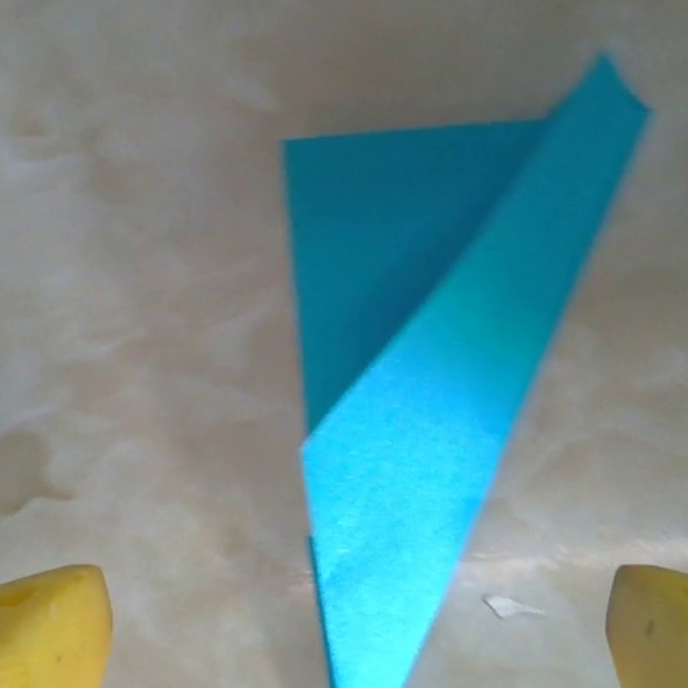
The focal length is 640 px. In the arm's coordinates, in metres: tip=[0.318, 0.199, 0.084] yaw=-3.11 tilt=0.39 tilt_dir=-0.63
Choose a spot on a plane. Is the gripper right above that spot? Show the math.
Plane: pixel (439, 382)
Where the gripper would land: (442, 445)
Error right in the picture ≈ -0.001 m
Error up in the picture ≈ 0.016 m
Picture right, in the arm's axes = (cos(yaw), sin(yaw)) = (cos(-3.11), sin(-3.11)) = (-1.000, -0.032)
Picture up, in the arm's axes = (-sin(yaw), cos(yaw)) = (0.032, -1.000)
Move = error right × picture right + error up × picture up = -0.001 × (-1.000, -0.032) + 0.016 × (0.032, -1.000) = (0.002, -0.016) m
New position = tip + move = (0.318, 0.199) + (0.002, -0.016) = (0.320, 0.183) m
Length of the move = √(0.002² + (-0.016)²) = 0.016 m
Lined up (within 0.02 m)? 0.016 < 0.02, so yes
